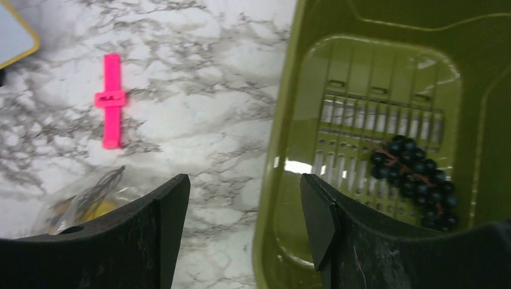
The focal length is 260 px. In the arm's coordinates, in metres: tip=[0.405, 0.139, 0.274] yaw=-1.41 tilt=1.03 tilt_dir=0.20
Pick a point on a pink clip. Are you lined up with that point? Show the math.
Pink clip: pixel (111, 99)
Spot straight below the gripper: (261, 182)
Gap right in the image ~ -0.238 m
Gap up in the image ~ 0.134 m
Image right, in the arm's axes = (cos(yaw), sin(yaw)) = (cos(-1.41), sin(-1.41)) = (0.160, -0.987)
Image up, in the arm's axes = (-sin(yaw), cos(yaw)) = (0.987, 0.160)
Move = gap right * image right + gap up * image up = -0.238 * (0.160, -0.987) + 0.134 * (0.987, 0.160) = (0.094, 0.256) m
New position = tip + move = (0.405, 0.139) + (0.094, 0.256) = (0.499, 0.395) m
Distance to move = sqrt(0.094**2 + 0.256**2) = 0.273 m
Lined up (within 0.02 m)? 0.273 >= 0.02, so no
